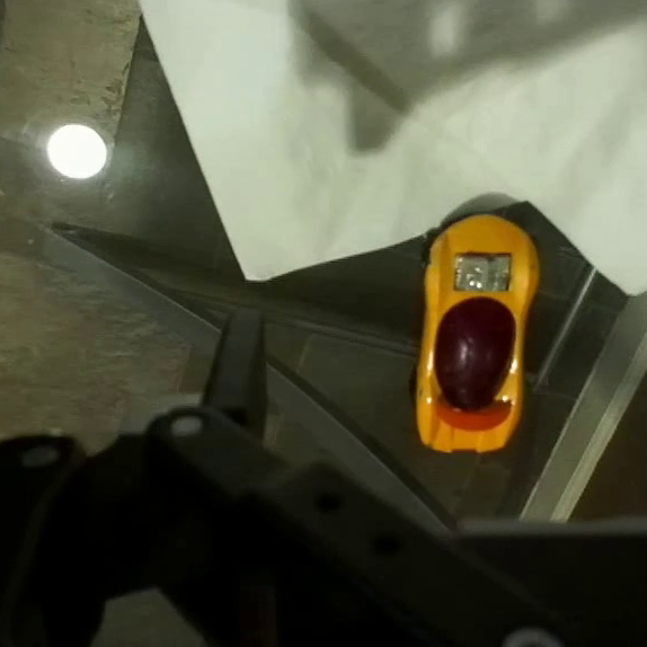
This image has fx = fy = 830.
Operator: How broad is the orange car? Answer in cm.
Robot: Somewhere near 2.7 cm.
